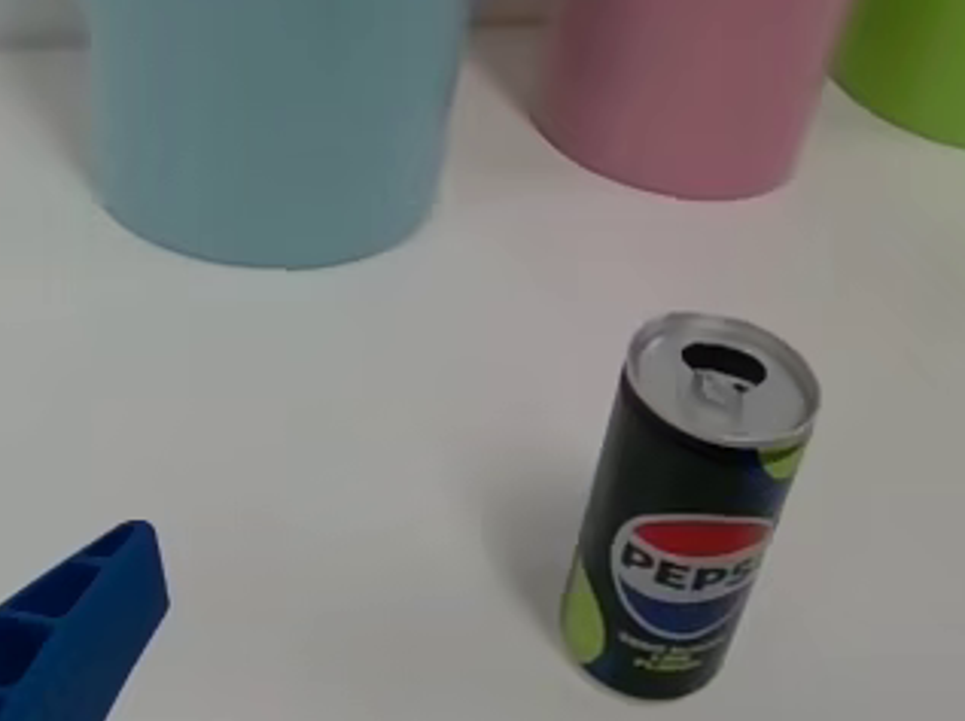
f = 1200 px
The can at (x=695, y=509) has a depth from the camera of 30.5 centimeters.
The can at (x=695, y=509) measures 5.1 centimeters across.
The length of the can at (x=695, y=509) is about 11.2 centimeters.
